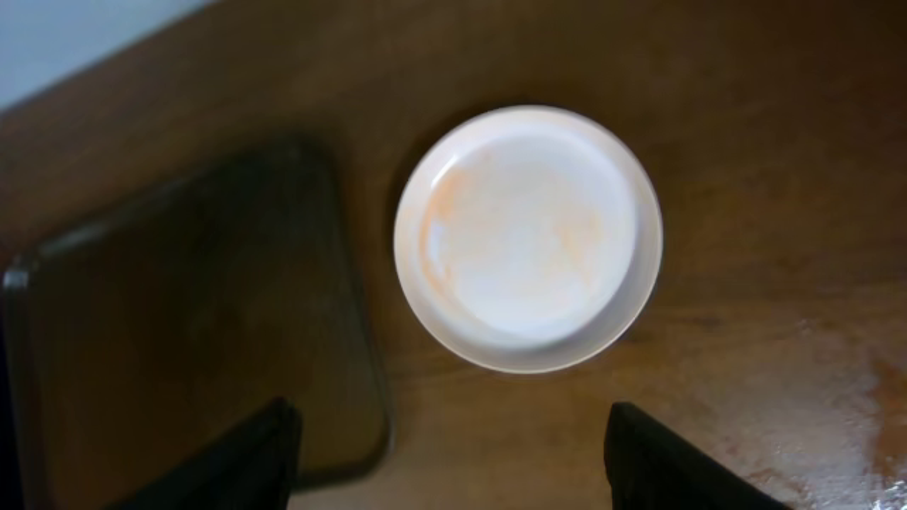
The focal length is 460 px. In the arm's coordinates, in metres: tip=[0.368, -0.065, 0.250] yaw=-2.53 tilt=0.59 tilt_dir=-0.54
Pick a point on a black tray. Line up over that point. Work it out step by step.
Black tray: at (184, 310)
Going straight down, the gripper lands at: (543, 336)
Error right in the picture ≈ -0.339 m
Error up in the picture ≈ 0.016 m
Picture right, in the arm's axes = (cos(yaw), sin(yaw)) = (cos(-2.53), sin(-2.53)) = (-0.819, -0.574)
Picture up, in the arm's axes = (-sin(yaw), cos(yaw)) = (0.574, -0.819)
Move = error right · picture right + error up · picture up = -0.339 · (-0.819, -0.574) + 0.016 · (0.574, -0.819) = (0.287, 0.181) m
Goal = tip + move = (0.368, -0.065) + (0.287, 0.181) = (0.655, 0.116) m
Distance to move = √(0.287² + 0.181²) = 0.339 m
Lined up already (within 0.02 m)? 0.339 ≥ 0.02, so no
